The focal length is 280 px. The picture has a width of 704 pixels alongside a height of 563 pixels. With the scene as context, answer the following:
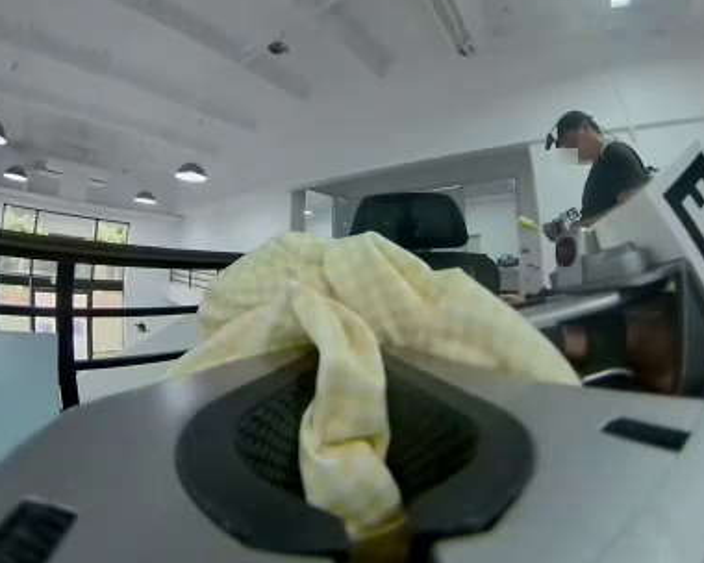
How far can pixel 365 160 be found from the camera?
342.7cm

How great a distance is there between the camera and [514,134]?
2.394 m

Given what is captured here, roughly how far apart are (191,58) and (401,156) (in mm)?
3195

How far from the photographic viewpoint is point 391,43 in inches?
101.03

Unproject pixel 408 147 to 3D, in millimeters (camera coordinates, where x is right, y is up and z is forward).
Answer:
(710, 1605, 3071)

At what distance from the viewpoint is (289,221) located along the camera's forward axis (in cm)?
442.2

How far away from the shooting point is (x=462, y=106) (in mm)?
2619

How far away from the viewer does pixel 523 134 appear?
7.682 ft

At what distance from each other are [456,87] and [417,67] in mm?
639

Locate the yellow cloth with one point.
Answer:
(347,363)

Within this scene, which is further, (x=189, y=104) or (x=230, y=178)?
(x=230, y=178)

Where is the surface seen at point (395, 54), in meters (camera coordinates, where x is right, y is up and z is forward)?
(0.606, 2.870, 2.779)

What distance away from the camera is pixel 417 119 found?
9.639 feet

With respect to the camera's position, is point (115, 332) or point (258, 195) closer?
point (258, 195)

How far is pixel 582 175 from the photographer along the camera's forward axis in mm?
2128

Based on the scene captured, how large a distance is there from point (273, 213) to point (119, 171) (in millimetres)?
3951

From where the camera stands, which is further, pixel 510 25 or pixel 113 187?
pixel 113 187

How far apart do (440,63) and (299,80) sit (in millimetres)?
2124
